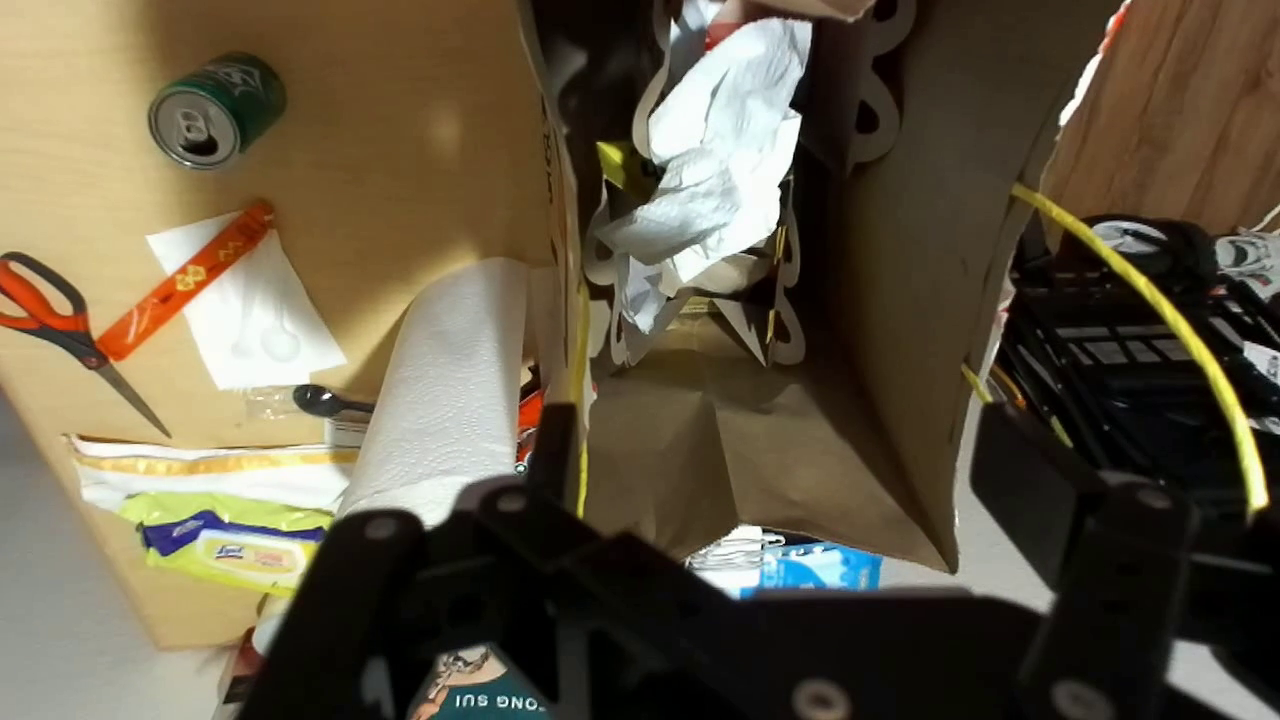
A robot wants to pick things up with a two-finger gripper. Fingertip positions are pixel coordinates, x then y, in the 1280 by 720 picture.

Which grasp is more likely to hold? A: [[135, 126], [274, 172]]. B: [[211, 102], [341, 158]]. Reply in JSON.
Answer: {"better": "A", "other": "finger_hits_object"}

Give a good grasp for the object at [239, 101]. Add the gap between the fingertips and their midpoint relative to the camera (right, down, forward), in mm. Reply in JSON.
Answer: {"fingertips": [[166, 65], [255, 164]], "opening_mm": 76, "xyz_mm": [-291, -165, 495]}

